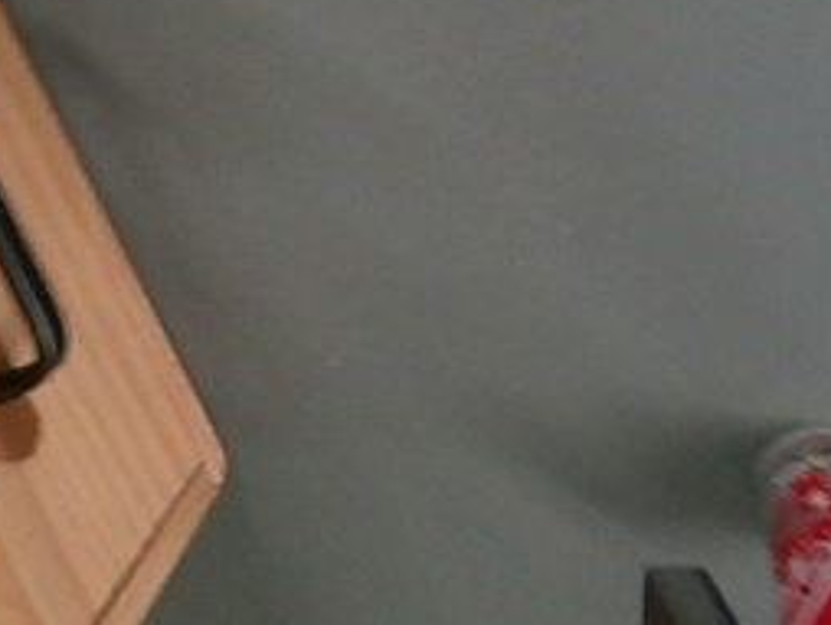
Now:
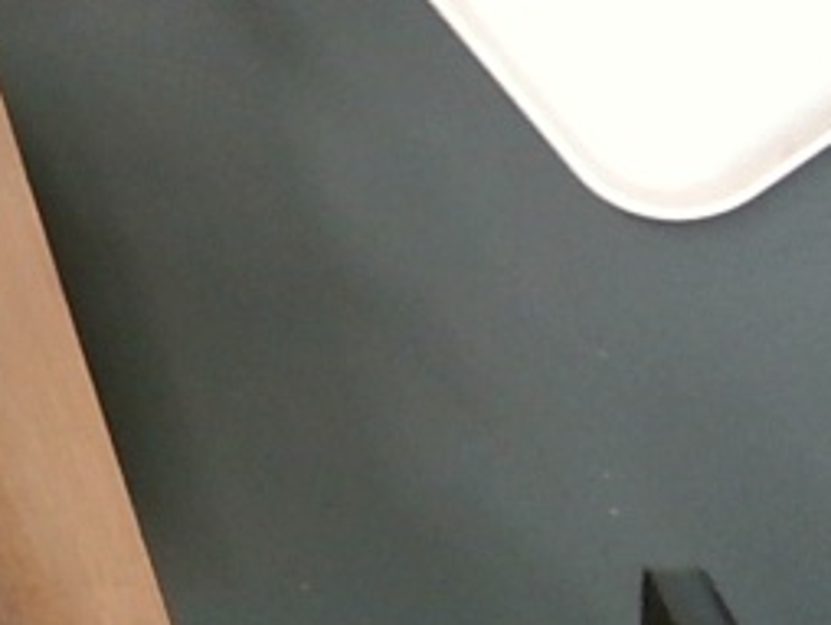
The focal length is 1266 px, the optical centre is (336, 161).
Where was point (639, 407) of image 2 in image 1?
[561, 127]
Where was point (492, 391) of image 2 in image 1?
[444, 142]
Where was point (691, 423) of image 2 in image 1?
[604, 130]
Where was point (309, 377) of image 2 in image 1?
[298, 169]
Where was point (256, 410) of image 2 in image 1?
[262, 208]
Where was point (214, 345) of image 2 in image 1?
[218, 160]
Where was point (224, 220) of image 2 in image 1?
[207, 52]
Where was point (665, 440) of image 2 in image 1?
[587, 150]
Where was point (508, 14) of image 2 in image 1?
out of view
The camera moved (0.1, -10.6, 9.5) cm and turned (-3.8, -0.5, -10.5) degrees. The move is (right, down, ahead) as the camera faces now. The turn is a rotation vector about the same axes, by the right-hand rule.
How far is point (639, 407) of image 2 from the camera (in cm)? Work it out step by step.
Match in image 1: (561, 127)
Lens distortion: small
Corrected for the turn = (561, 127) rotated by (3.8, 0.5, 10.5) degrees = (583, 86)
Shift in y = 86 - 407 = -321 px
Pixels from centre = 86 - 161 = -75 px
Depth = (focal length · move down - pixels from centre · move ahead) / shift = (1266 · (-10.6) - (-75) · 9.5) / (-321) = (-13419.6 - (-712.5)) / (-321) = -12707.1 / (-321) = 39.6 cm
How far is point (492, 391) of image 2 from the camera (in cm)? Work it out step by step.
Match in image 1: (444, 142)
Lens distortion: small
Corrected for the turn = (444, 142) rotated by (3.8, 0.5, 10.5) degrees = (465, 79)
Shift in y = 79 - 391 = -312 px
Pixels from centre = 79 - 161 = -82 px
Depth = (focal length · move down - pixels from centre · move ahead) / shift = (1266 · (-10.6) - (-82) · 9.5) / (-312) = (-13419.6 - (-779)) / (-312) = -12640.6 / (-312) = 40.5 cm
